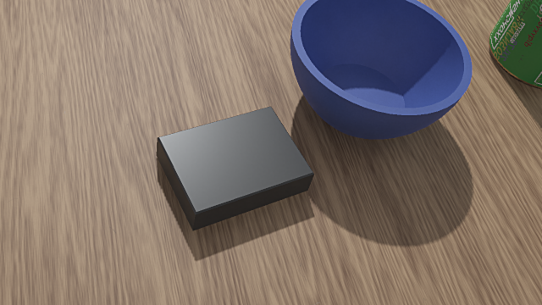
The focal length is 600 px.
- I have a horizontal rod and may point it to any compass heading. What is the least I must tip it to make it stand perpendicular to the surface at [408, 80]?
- about 36°
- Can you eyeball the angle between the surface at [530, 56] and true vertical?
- about 0°
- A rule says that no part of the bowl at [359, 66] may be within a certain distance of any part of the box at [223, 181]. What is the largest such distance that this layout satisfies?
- about 0.019 m
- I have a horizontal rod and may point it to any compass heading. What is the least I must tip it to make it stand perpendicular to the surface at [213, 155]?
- about 90°
